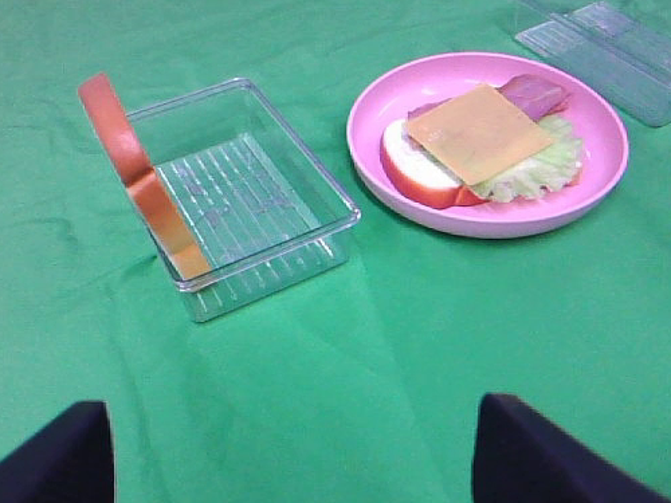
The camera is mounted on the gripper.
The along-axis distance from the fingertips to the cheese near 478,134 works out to 0.409 meters.
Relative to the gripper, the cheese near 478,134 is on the right.
